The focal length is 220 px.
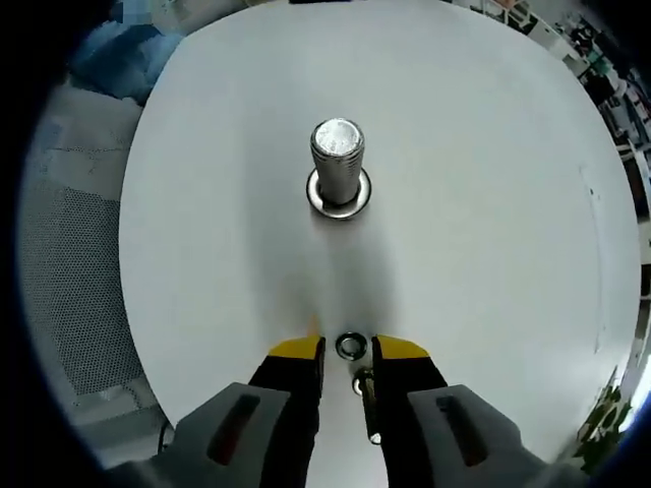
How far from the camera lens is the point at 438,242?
0.128m

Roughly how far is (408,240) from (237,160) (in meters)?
0.131

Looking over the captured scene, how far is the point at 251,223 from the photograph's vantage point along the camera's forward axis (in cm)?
13.0

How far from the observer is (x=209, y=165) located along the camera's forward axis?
135mm

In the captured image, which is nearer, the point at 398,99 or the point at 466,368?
the point at 466,368

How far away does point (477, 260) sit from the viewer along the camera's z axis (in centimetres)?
12.7

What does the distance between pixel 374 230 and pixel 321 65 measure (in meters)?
0.161

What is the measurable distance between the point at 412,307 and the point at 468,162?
4.54 inches

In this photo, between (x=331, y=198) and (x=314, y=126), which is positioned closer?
(x=331, y=198)

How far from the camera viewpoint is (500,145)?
139mm

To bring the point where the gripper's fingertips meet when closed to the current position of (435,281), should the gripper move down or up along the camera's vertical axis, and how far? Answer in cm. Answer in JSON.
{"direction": "up", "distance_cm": 3.0}

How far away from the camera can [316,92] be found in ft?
0.469

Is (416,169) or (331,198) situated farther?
(416,169)

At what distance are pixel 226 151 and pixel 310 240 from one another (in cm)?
9.7

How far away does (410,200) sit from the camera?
5.18 inches

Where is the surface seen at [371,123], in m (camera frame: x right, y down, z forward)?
(0.022, -0.086, 0.139)

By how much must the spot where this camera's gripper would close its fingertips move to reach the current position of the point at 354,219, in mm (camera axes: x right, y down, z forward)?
(-4, -69, 2)

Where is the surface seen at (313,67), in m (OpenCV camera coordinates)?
(-0.026, -0.160, 0.148)

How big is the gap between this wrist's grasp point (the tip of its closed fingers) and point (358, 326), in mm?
7

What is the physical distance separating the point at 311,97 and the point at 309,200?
9.6cm

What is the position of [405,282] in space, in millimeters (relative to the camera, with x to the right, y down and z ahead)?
(39, 25, 125)

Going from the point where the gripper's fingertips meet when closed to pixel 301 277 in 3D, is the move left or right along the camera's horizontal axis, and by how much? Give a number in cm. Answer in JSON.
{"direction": "left", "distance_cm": 3.5}

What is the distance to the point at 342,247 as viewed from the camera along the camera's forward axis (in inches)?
5.03

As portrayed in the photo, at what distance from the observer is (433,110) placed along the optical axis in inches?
5.58

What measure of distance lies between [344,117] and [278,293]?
13.0 cm
